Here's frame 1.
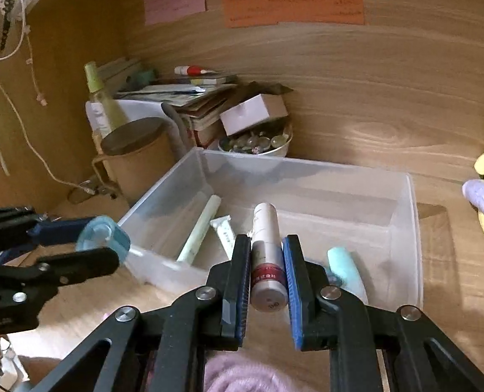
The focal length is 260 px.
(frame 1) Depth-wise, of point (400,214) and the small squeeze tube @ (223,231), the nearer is point (400,214).
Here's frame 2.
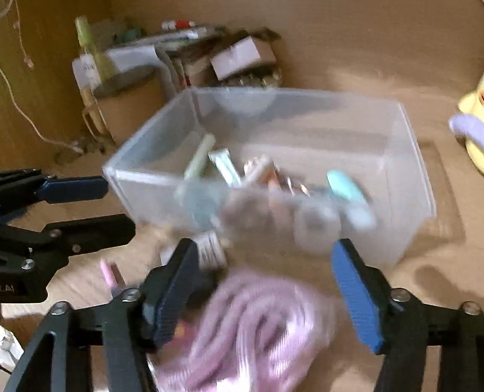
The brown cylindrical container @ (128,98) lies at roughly 270 mm from the camera.
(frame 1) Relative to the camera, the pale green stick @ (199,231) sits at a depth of 293 mm.
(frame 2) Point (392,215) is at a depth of 140 mm.
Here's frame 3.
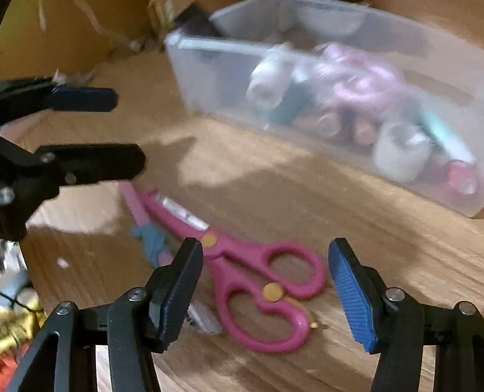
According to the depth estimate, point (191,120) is 222 mm from the camera.
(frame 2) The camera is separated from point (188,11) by 357 mm.
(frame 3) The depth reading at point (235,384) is 102 mm.
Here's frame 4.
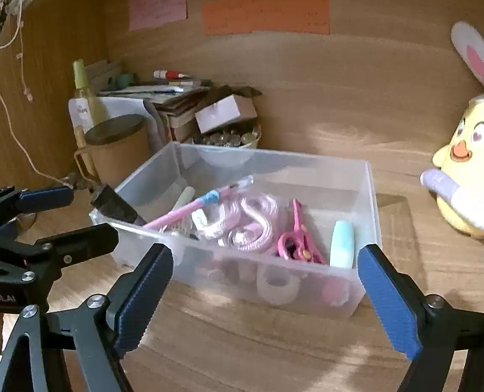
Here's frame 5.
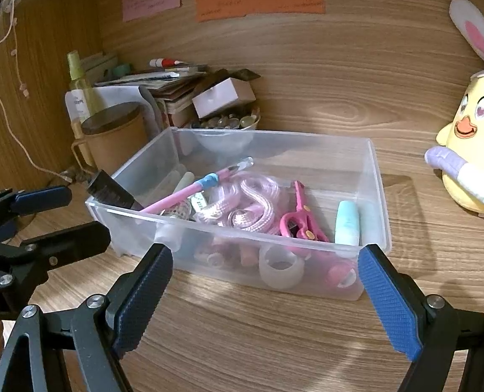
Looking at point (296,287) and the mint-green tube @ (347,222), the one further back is the mint-green tube @ (347,222).
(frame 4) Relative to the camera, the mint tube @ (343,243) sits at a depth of 254 mm.
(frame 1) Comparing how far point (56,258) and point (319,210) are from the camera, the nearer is point (56,258).
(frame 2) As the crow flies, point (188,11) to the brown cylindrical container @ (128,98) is 221 mm.
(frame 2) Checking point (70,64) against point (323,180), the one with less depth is point (323,180).
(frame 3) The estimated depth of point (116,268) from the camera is 147 mm.
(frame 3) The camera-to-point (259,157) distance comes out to 186 mm.
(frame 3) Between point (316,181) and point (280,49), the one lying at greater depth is point (316,181).
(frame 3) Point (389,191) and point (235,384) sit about 150 mm from each other.
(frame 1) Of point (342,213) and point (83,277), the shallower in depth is point (83,277).
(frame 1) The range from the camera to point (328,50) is 292 mm.
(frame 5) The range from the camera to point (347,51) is 303 mm.
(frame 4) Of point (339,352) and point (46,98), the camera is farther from point (46,98).
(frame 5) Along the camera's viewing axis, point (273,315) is 197 mm out.
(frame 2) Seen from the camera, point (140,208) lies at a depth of 240 mm.
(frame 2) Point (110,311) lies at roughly 69 mm from the camera.
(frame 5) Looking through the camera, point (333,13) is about 276 mm away.
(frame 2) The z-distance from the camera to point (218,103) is 304 mm.
